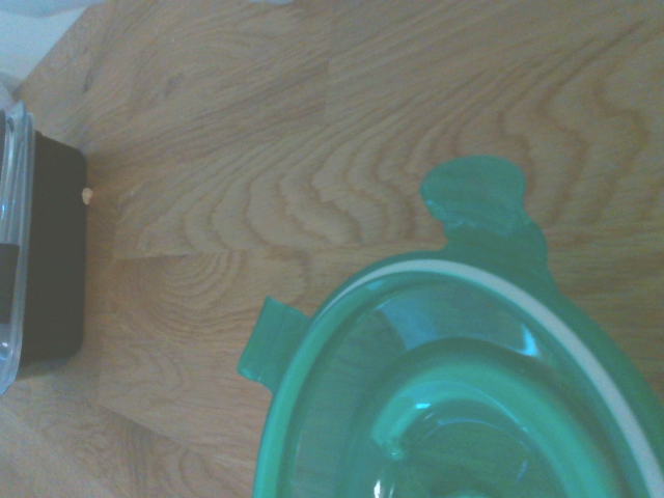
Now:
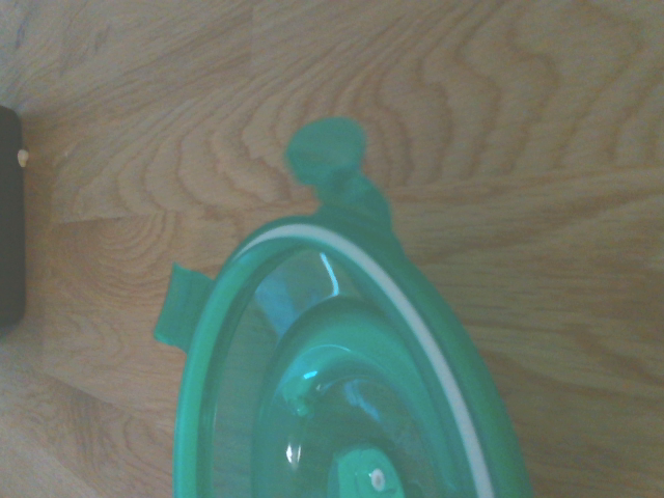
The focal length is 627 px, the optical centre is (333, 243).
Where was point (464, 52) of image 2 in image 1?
[547, 106]
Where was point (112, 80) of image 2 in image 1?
[182, 124]
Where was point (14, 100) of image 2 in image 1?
[79, 140]
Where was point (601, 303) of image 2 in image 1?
out of view
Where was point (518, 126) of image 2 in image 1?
[604, 178]
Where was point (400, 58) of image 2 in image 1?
[480, 111]
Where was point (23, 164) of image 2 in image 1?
[87, 201]
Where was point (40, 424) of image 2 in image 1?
[92, 456]
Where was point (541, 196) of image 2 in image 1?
[628, 247]
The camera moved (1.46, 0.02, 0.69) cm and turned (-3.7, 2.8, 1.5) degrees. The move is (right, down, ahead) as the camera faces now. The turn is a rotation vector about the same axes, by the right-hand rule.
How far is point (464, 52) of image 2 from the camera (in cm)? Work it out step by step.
Match in image 1: (547, 106)
Lens distortion: small
With the camera's turn undone = (547, 106) rotated by (3.7, -2.8, -1.5) degrees = (512, 60)
Parallax in x = 512 - 464 = 48 px
Pixels from centre = 512 - 333 = 179 px
Depth = (focal length × move right - pixels from centre × move ahead) / parallax = (627 × 1.46 - 179 × 0.69) / 48 = (915.42 - 123.51) / 48 = 791.91 / 48 = 16.5 cm
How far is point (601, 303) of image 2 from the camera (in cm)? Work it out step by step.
Match in image 1: out of view, so can't triangulate
Depth ≈ 13.9 cm
